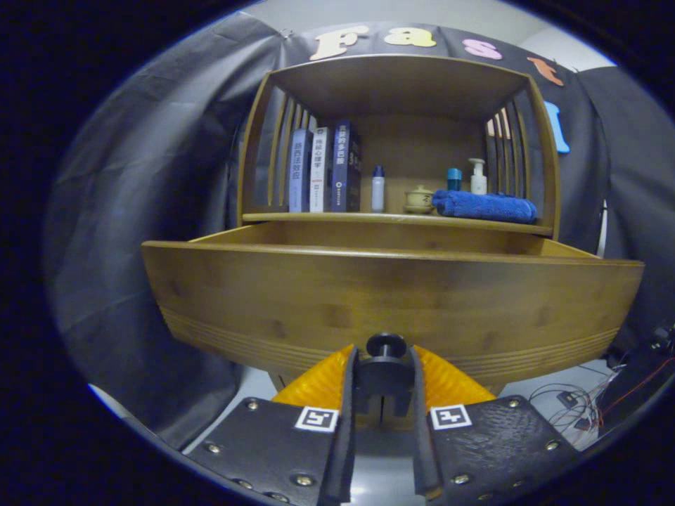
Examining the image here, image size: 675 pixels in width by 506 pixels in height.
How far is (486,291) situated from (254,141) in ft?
1.52

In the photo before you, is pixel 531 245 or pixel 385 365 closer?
pixel 385 365

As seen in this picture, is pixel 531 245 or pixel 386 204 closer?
pixel 531 245

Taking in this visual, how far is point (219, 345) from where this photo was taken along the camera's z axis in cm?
20.4

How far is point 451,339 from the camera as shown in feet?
0.45

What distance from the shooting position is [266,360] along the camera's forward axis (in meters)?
0.19

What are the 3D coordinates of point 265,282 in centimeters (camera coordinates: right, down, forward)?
(-5.4, 2.4, 16.3)

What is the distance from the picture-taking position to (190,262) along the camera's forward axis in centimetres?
18.3

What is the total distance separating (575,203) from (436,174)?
2.056 feet

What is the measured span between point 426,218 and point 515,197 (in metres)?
0.21

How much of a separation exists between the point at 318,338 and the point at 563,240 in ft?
3.19

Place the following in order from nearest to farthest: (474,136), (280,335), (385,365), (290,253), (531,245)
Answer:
(385,365)
(290,253)
(280,335)
(531,245)
(474,136)

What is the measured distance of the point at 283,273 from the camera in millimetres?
157

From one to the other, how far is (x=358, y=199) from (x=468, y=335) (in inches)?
22.24

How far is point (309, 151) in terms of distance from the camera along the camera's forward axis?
0.53 metres

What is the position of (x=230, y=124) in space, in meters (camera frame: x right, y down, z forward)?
(-0.441, -0.554, 0.671)

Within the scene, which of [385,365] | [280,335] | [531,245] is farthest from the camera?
[531,245]

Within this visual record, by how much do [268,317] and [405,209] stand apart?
0.48m

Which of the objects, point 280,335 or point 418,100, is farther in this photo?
point 418,100

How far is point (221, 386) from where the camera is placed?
0.67m

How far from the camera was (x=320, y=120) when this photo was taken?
0.64 m

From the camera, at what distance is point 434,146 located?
0.58 meters

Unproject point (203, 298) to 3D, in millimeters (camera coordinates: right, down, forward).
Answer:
(-131, 46, 190)
